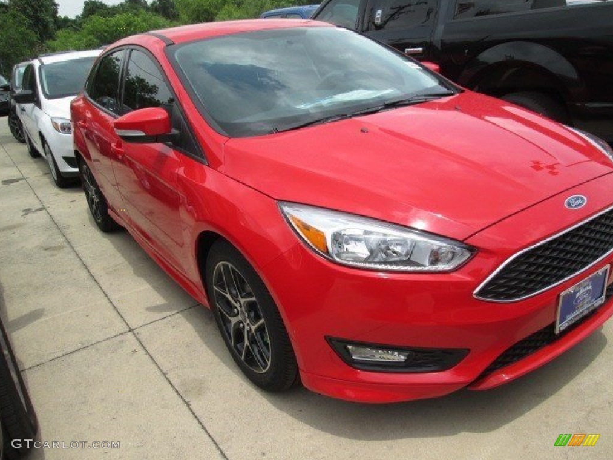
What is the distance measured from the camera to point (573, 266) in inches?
80.2

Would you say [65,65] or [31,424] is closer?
[31,424]

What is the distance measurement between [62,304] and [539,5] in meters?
4.17

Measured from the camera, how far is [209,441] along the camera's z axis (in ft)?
7.62

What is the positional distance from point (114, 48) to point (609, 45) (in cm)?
360

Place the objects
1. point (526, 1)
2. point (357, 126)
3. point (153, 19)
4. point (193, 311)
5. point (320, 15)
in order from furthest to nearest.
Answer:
1. point (153, 19)
2. point (320, 15)
3. point (526, 1)
4. point (193, 311)
5. point (357, 126)

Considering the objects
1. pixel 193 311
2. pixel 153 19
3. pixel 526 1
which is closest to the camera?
pixel 193 311

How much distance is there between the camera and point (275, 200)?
84.2 inches

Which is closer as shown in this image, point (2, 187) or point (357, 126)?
point (357, 126)

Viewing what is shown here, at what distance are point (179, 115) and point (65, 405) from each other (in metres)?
1.52

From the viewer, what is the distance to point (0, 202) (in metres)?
6.26

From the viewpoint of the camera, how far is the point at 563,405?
89.3 inches

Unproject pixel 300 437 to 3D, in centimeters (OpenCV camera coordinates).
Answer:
(-3, 86, 228)

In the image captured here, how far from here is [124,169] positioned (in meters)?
3.48

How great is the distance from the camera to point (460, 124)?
103 inches

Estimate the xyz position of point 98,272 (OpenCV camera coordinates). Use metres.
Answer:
(-1.56, 0.32, 4.11)

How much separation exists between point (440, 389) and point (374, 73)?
1911mm

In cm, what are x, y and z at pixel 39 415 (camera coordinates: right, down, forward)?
(-127, 88, 261)

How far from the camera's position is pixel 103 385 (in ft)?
9.08

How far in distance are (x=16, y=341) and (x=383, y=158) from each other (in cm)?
248

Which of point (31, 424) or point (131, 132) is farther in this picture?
point (131, 132)

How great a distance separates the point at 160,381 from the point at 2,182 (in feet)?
18.9

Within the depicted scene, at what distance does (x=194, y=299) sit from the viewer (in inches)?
134
